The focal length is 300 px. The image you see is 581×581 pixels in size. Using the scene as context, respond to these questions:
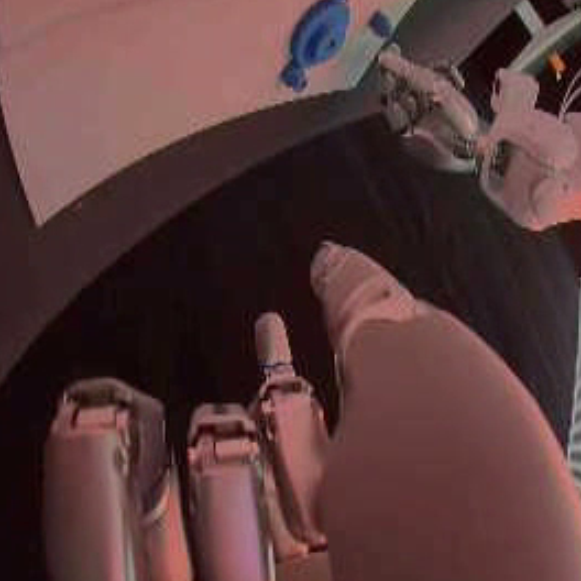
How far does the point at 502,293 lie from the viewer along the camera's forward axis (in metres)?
1.192

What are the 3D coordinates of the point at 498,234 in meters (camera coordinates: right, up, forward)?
(1.071, 0.293, 1.323)

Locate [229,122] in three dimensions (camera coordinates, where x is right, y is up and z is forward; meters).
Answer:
(-0.065, 0.138, 0.295)

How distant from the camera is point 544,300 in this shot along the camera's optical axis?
55.23 inches

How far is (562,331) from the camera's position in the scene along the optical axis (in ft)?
4.719

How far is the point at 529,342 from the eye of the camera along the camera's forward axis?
1201 mm

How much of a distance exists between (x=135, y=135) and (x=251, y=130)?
160 millimetres

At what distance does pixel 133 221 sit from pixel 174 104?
0.370ft

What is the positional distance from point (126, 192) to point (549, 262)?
92.55 inches

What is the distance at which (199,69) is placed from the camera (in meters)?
0.201

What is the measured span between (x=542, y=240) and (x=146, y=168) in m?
2.317

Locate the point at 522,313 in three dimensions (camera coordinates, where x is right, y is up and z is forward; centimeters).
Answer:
(119.9, -4.0, 123.9)

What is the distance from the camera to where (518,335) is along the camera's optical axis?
1.172m

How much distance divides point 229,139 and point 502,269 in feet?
4.774

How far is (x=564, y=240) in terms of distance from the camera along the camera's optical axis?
1.887 metres

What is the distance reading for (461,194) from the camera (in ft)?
4.086

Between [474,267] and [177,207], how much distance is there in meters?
1.218

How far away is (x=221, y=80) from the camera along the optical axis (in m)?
0.227
